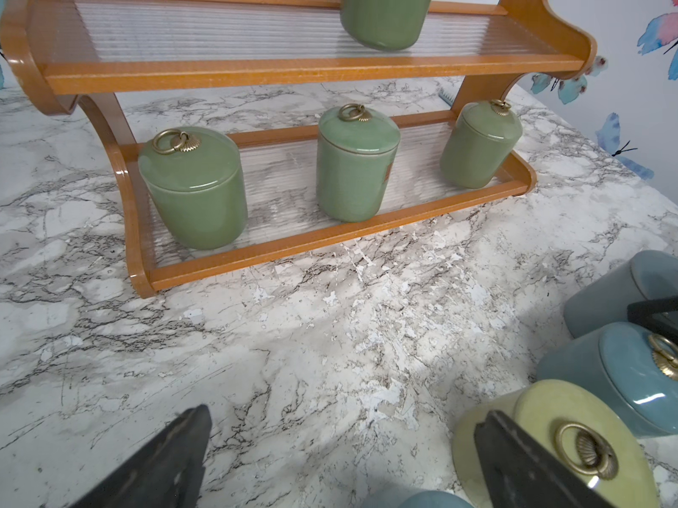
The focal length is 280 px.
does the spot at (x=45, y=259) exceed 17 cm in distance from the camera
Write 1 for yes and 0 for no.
1
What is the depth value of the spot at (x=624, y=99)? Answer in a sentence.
The spot at (x=624, y=99) lies at roughly 55.4 cm from the camera.
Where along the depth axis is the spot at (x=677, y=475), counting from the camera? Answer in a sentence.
The camera sees the spot at (x=677, y=475) at a depth of 24.2 cm.
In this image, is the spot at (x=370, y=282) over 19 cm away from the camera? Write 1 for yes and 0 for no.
1
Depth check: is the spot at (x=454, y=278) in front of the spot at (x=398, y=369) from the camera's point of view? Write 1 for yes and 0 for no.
0
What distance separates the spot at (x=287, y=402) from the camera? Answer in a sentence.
By my estimate, the spot at (x=287, y=402) is 23.0 cm from the camera.
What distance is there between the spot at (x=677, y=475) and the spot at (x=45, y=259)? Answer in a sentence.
The spot at (x=677, y=475) and the spot at (x=45, y=259) sit about 59.3 cm from each other.
